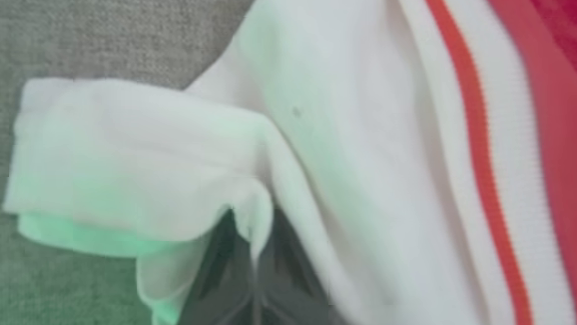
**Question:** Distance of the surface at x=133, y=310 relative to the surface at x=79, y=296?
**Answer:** Around 0.011 metres.

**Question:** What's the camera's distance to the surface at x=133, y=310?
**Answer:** About 0.097 metres from the camera.

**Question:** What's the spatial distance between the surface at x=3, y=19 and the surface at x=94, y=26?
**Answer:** It's about 0.017 metres.

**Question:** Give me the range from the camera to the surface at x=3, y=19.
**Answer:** 0.095 metres from the camera.

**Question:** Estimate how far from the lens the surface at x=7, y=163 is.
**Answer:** The depth is 0.091 metres.

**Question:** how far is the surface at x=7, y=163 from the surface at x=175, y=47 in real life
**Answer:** Around 0.042 metres.

